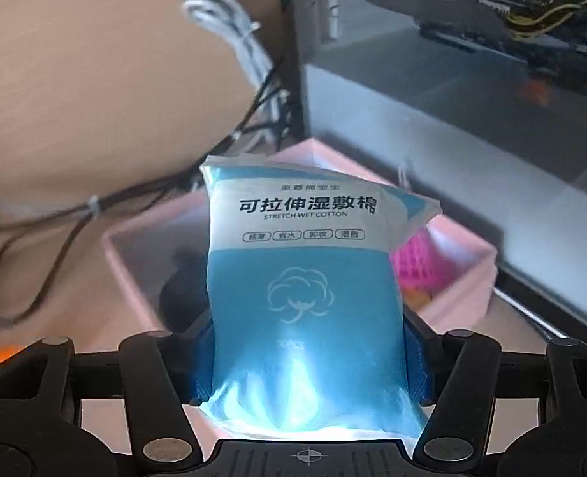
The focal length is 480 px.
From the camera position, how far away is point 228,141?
452 mm

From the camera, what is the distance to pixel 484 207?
302 mm

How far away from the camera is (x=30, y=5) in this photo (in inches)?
12.28

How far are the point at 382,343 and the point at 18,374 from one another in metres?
0.08

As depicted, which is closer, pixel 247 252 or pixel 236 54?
pixel 247 252

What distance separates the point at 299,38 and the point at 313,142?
0.299ft

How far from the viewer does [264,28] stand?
0.44 meters

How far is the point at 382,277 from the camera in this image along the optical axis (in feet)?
0.41

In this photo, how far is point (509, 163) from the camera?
0.874 ft

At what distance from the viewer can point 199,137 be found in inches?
18.48

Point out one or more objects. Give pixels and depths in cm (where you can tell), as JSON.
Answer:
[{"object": "glass-sided PC case", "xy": [529, 30]}, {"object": "pink box", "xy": [459, 295], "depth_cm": 26.6}]

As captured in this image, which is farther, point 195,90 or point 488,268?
point 195,90

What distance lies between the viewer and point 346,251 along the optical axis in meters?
0.13

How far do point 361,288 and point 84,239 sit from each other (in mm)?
372

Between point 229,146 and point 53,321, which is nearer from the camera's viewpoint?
point 53,321

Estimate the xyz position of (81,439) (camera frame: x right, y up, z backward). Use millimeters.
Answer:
(-32, -31, -62)

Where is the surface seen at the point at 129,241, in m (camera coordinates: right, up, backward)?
(-0.119, -0.004, -0.331)

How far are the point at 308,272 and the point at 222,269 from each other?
0.077ft
